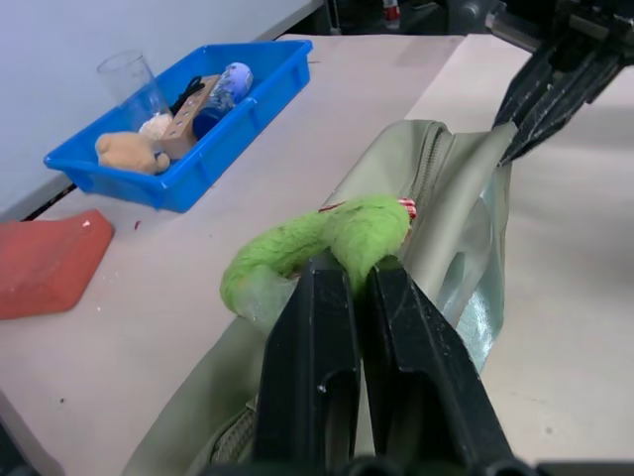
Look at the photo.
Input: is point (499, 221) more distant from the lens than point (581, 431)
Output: no
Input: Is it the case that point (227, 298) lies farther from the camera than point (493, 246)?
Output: no
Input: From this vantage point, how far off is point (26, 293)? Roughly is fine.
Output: Depth: 0.37 meters.
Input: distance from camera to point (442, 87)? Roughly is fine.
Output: I'd say 0.54 meters.
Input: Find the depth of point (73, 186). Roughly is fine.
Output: 0.68 meters.
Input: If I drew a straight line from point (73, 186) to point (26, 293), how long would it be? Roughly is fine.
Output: I'd say 0.37 meters.
